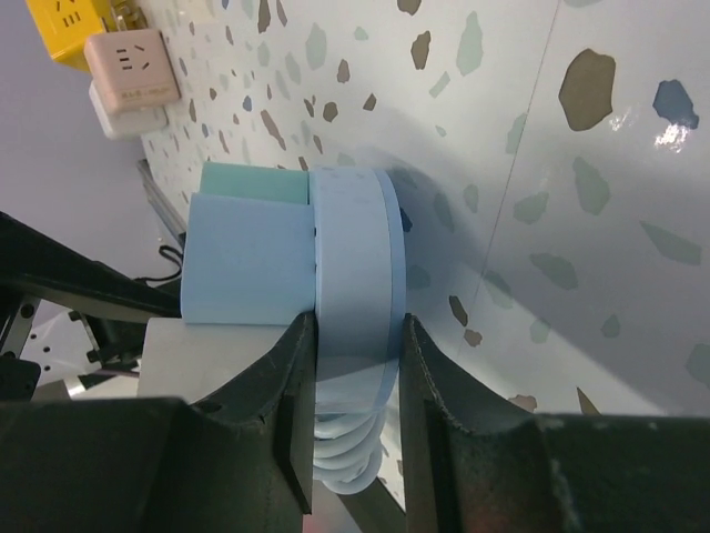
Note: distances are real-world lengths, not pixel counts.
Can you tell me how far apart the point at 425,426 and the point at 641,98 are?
90mm

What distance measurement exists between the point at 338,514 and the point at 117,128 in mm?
455

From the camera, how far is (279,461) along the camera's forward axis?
0.194ft

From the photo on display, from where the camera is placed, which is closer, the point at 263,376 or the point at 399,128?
the point at 263,376

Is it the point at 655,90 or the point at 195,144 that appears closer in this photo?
the point at 655,90

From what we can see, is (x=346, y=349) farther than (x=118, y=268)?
No

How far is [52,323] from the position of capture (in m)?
0.43

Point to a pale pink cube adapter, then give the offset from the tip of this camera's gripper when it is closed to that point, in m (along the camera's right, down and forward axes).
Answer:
[128, 67], offset (-0.194, -0.189, 0.209)

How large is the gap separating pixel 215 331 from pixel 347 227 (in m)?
0.06

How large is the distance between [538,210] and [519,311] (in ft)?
0.13

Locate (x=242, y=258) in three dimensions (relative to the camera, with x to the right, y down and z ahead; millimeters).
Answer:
(-40, -5, 143)

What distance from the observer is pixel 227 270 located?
142 millimetres

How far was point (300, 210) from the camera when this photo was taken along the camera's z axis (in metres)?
0.15

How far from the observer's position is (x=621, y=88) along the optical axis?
0.333ft

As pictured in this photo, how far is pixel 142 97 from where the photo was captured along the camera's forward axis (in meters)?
0.37

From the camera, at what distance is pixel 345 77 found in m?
0.18

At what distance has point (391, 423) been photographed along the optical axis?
0.922 feet

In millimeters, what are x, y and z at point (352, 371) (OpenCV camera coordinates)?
(-4, 33, 146)
